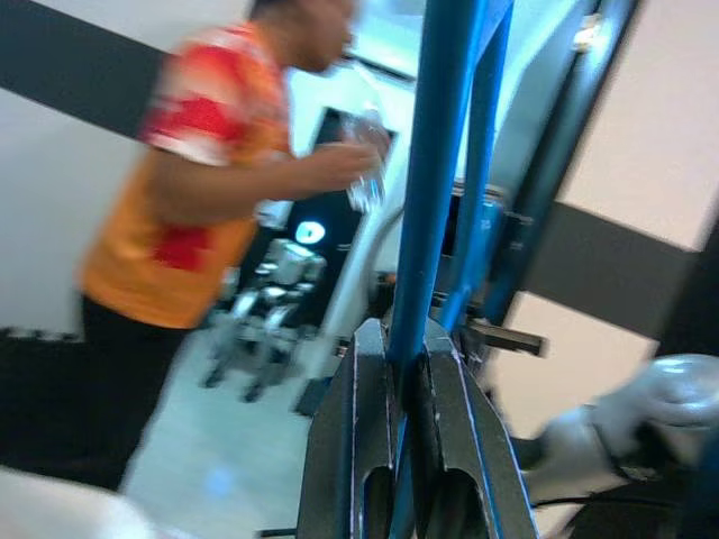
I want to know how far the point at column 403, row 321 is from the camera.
Depth: 7.9 centimeters.
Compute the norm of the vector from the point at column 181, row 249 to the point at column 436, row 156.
They're about 83.8 centimeters apart.
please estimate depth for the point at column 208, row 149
Close to 71.9 centimeters.
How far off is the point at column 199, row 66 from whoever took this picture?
Somewhere near 71.0 centimeters.
